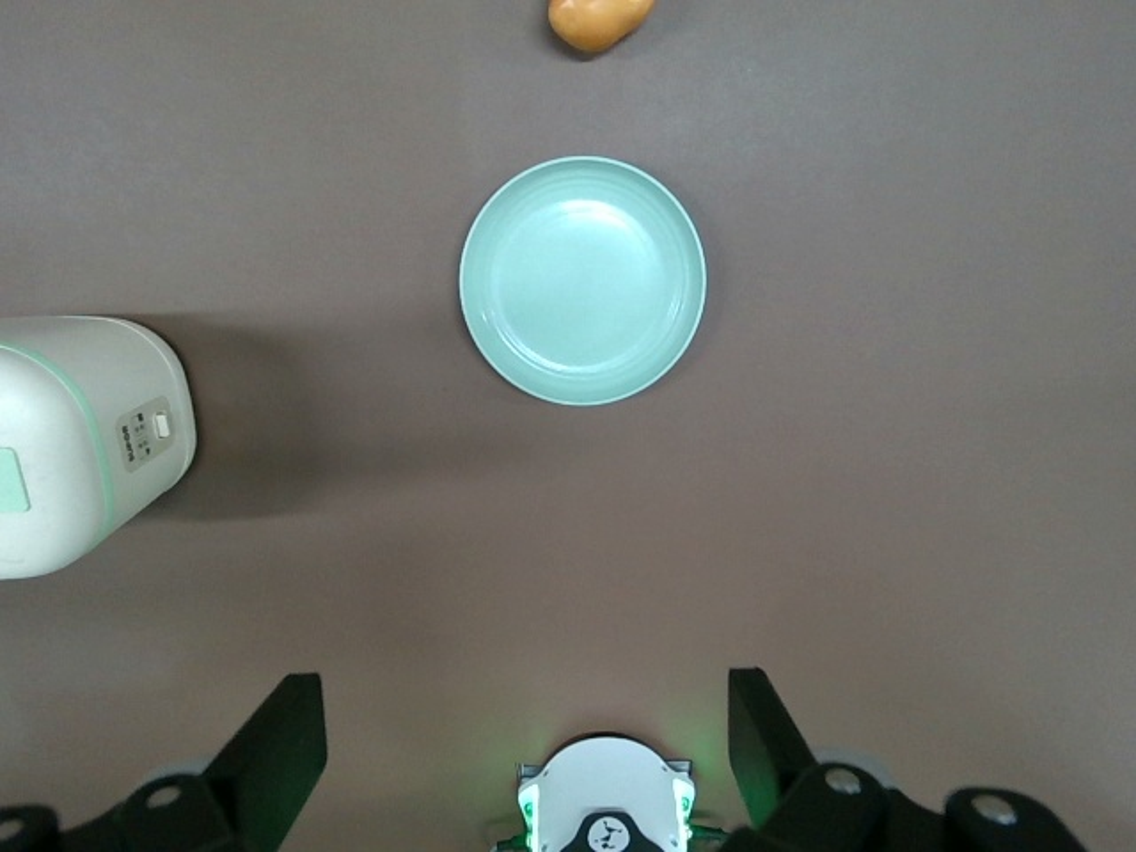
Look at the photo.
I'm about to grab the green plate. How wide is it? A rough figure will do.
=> The green plate: about 20 centimeters.
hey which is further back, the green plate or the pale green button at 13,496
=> I'd go with the green plate.
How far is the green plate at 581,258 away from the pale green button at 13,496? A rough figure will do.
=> It's about 43 centimeters.
